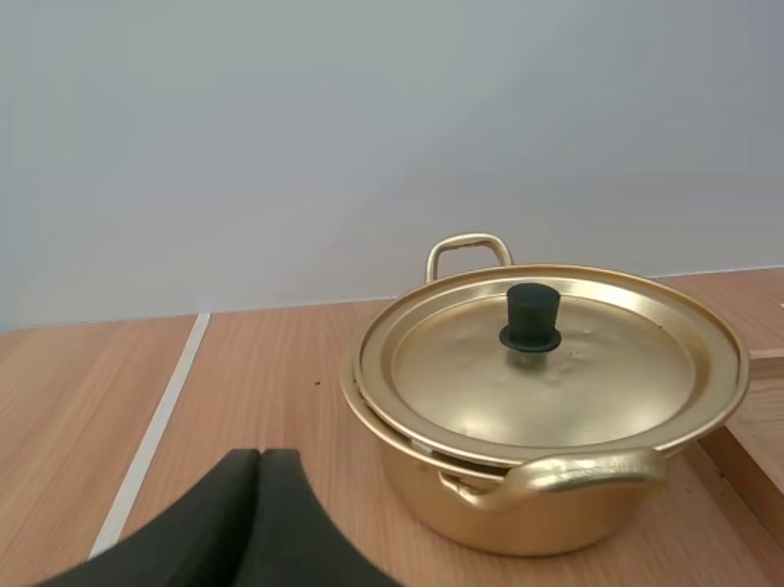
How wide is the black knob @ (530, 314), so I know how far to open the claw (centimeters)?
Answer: 2.1 cm.
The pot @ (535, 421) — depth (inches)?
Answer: 8.9 in.
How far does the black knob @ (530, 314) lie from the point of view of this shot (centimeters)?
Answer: 25.4 cm.
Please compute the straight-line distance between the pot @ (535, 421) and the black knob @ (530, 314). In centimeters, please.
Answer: 5.3 cm.
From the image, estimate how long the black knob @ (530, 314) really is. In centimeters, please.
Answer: 3.3 cm.
